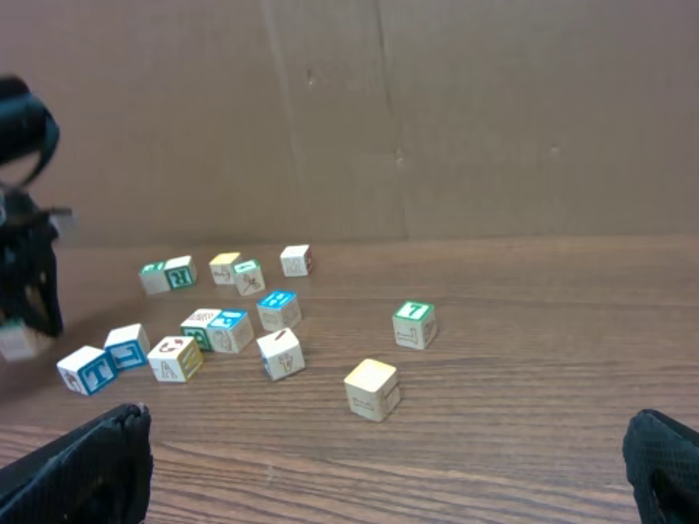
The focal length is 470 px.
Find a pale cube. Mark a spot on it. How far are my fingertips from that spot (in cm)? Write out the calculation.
Where the fingertips would meet: pixel (399, 433), depth: about 9.5 cm
Pale cube: pixel (373, 392), depth: about 34.0 cm
Ahead = object depth - fingertip depth = 34.0 - 9.5 = 24.5 cm
Right of the fingertips: about -1.9 cm
Down from the fingertips: about 6.0 cm
Distance = sqrt(ahead^2 + right^2 + down^2) = sqrt(24.5^2 + (-1.9)^2 + 6.0^2) = 25.3 cm
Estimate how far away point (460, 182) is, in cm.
60.3
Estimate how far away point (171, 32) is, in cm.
60.9
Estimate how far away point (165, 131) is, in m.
0.68
